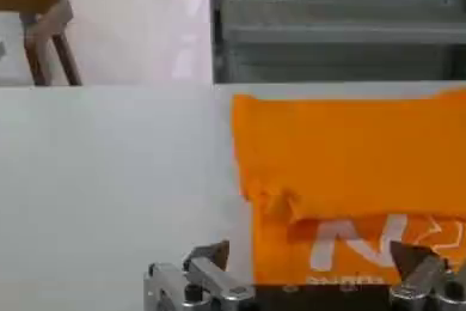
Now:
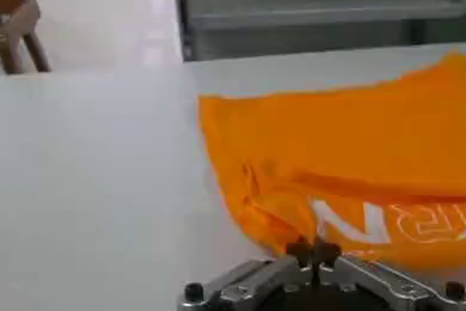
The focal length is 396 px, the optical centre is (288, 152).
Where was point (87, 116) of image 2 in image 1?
[95, 146]
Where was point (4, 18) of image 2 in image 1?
[37, 17]
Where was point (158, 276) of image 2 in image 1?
out of view
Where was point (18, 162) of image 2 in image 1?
[2, 203]
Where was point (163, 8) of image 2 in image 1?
[197, 16]
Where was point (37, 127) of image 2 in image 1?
[35, 155]
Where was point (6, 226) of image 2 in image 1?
out of view
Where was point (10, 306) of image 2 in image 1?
out of view
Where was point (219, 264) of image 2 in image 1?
out of view
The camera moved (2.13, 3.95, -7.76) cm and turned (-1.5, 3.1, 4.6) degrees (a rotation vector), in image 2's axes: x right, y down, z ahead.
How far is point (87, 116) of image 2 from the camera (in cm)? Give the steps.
In image 1: (95, 146)
Lens distortion: small
Corrected for the turn = (95, 146) rotated by (1.5, -3.1, -4.6) degrees = (67, 152)
Shift in y = 152 - 116 = 36 px
Pixels from centre = 152 - 152 = 0 px
Depth = (focal length · move down - pixels from centre · move ahead) / shift = (396 · 3.95 - 0 · (-7.76)) / 36 = (1564.2 - 0) / 36 = 1564.2 / 36 = 43.5 cm
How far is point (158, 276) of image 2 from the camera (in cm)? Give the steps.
In image 1: out of view, so can't triangulate
Depth ≈ 25.2 cm
